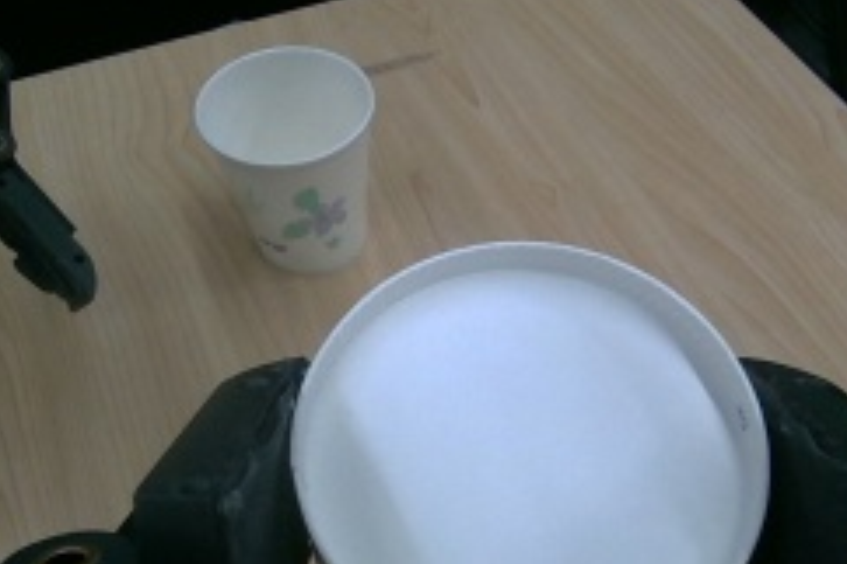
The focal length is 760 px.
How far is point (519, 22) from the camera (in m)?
0.465
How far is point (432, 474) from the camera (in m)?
0.087
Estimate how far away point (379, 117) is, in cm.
42.1
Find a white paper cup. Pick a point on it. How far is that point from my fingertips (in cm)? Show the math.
Where the fingertips would meet: pixel (515, 432), depth ~ 11.2 cm
White paper cup: pixel (285, 103), depth ~ 34.1 cm
Forward = object depth - fingertip depth = 34.1 - 11.2 = 22.9 cm
Right of the fingertips ~ -8.5 cm
Down from the fingertips ~ -13.1 cm
Straight-line distance = sqrt(forward**2 + right**2 + down**2) = sqrt(22.9**2 + (-8.5)**2 + (-13.1)**2) = 27.7 cm
